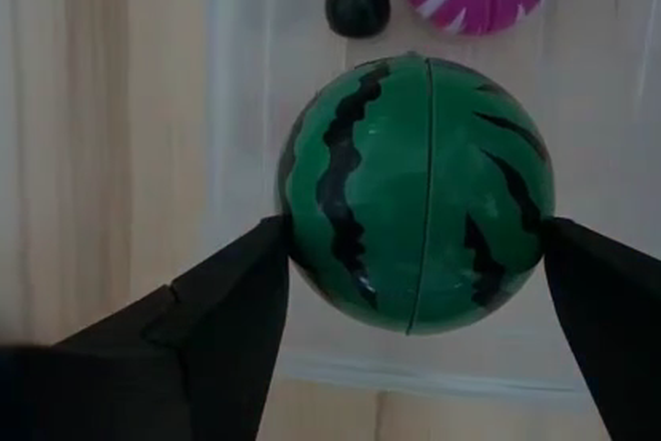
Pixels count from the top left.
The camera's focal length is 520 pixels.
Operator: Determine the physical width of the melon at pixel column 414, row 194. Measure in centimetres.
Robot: The melon at pixel column 414, row 194: about 5.2 cm.
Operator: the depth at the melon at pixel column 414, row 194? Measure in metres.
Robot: 0.091 m or so.
